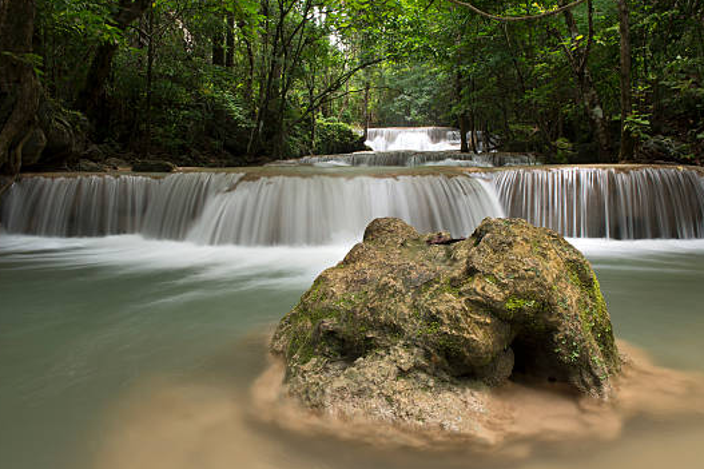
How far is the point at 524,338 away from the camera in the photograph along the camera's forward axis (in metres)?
1.78

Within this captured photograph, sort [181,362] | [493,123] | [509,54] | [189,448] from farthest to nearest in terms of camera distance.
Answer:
[493,123] > [509,54] > [181,362] > [189,448]

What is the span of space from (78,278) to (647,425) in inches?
204

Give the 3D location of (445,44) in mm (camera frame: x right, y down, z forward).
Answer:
(2976, -6036, 13205)

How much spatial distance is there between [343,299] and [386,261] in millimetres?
332

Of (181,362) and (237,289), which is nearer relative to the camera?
(181,362)

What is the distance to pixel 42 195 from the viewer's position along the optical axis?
25.2 ft

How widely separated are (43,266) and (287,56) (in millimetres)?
11525

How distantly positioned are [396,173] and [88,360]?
6.36 m

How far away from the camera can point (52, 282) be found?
14.6 feet

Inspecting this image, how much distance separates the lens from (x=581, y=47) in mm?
9894

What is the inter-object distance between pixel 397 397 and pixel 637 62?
13.0 m

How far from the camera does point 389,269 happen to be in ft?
6.45

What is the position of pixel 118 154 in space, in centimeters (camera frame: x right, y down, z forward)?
(-681, -233, 1221)

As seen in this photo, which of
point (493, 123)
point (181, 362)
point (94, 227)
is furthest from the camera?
point (493, 123)

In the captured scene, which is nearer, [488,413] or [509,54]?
[488,413]

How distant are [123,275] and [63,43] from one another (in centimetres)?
885

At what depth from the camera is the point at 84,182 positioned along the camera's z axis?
782 centimetres

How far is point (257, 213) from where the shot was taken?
7.04 meters

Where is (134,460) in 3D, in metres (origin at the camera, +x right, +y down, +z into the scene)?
(-0.75, 0.77, 1.44)

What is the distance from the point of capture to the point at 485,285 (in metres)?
1.64

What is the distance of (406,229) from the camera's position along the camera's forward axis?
8.14 feet

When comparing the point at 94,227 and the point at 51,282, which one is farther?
the point at 94,227
